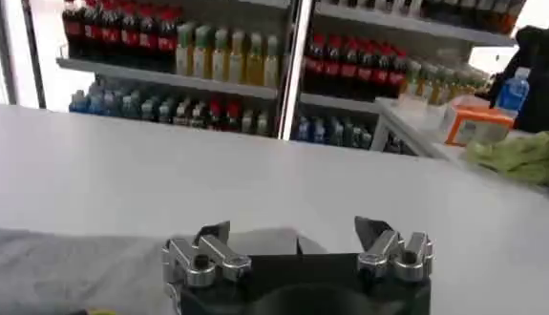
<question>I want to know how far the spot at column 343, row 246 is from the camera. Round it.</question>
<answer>36 centimetres</answer>
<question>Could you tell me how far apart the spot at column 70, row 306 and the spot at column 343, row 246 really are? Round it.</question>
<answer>27 centimetres</answer>
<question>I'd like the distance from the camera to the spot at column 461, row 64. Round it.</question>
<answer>152 centimetres</answer>
